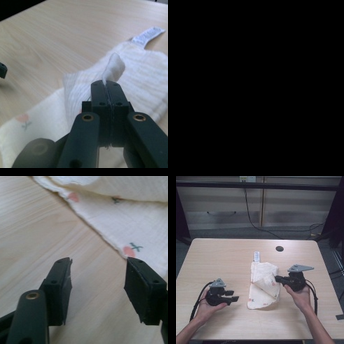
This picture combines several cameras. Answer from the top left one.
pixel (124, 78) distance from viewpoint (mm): 245
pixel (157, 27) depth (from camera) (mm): 325
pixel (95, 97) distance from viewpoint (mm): 89
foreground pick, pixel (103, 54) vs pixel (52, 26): pixel (103, 54)
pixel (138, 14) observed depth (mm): 374
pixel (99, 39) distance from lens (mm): 330
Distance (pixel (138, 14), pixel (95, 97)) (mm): 363
